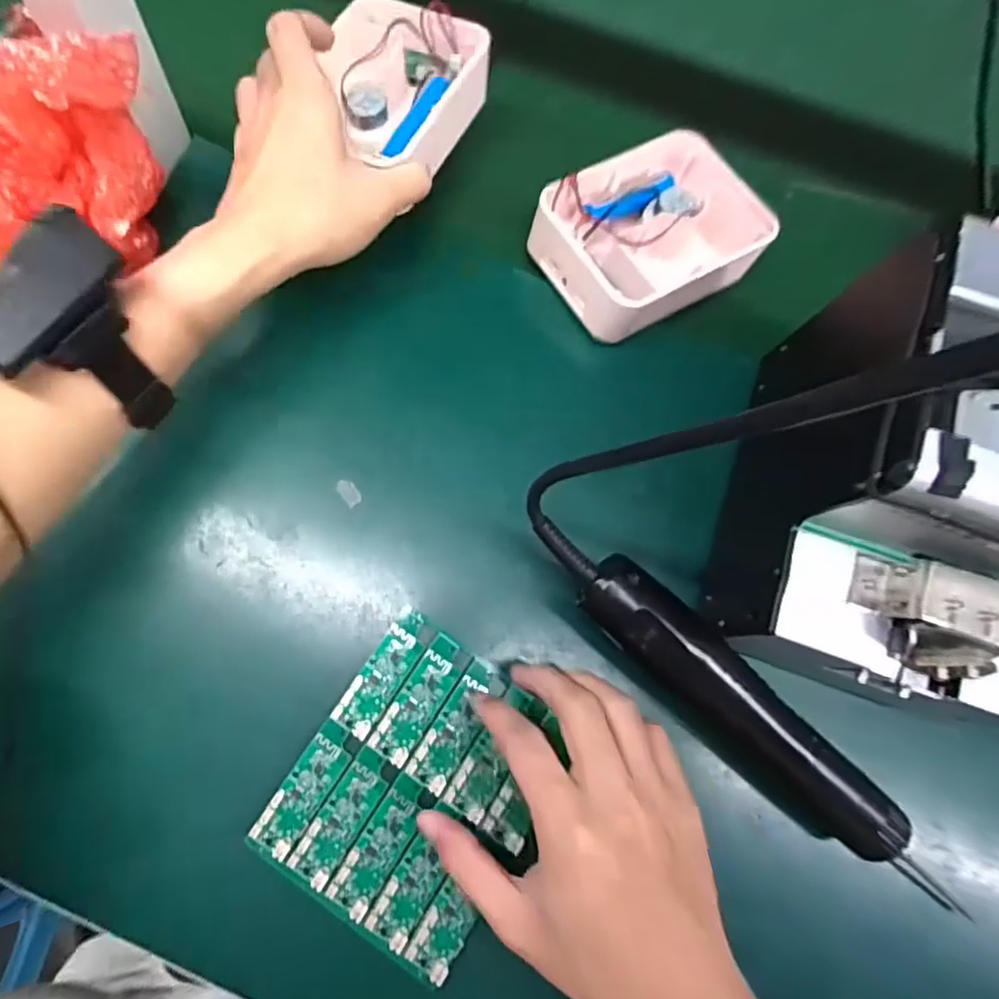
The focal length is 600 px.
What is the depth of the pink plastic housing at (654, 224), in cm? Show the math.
Edges: (548, 281), (745, 182)
True span across the view ≈ 14.1 cm
Apparent span = √((745 − 548)² + (281 − 182)²) = 220 px
Depth = focal length × true span / apparent span = 600 × 14.1 / 220 = 38.5 cm
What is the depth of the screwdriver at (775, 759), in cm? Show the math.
Edges: (601, 562), (968, 918)
True span across the view ≈ 25.2 cm
Apparent span = √((968 − 601)² + (918 − 562)²) = 511 px
Depth = focal length × true span / apparent span = 600 × 25.2 / 511 = 29.6 cm
